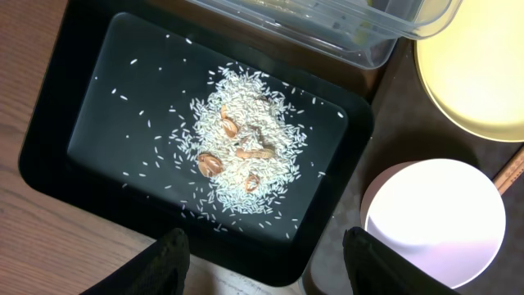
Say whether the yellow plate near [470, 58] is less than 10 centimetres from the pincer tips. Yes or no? No.
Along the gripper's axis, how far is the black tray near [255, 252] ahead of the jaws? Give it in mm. 130
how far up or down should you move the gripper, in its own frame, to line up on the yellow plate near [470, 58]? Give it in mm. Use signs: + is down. -38
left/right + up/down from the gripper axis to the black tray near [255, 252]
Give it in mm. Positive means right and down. (-8, 147)
